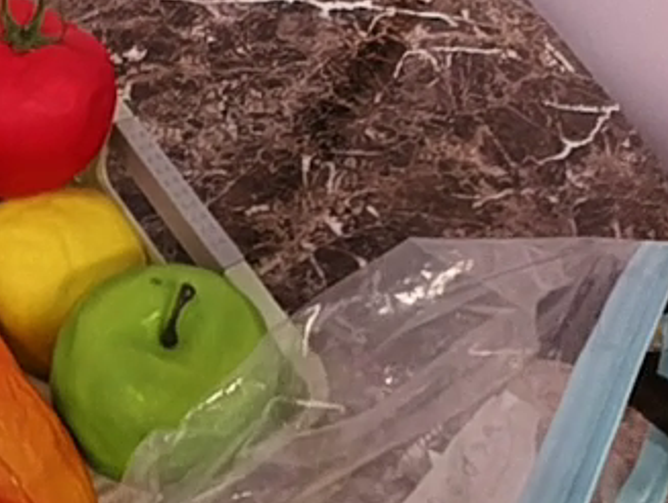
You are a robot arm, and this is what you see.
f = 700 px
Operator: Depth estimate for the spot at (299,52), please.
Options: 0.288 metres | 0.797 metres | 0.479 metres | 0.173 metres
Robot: 0.479 metres
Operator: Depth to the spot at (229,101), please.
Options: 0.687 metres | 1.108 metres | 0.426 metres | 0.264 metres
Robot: 0.426 metres
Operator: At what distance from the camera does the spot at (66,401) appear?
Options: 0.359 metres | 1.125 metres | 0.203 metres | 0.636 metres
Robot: 0.203 metres
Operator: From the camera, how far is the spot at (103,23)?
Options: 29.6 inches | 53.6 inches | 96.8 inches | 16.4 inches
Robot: 16.4 inches
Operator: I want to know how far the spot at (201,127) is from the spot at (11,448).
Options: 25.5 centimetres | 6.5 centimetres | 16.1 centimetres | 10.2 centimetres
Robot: 25.5 centimetres
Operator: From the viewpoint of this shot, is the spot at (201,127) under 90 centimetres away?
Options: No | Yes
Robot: Yes
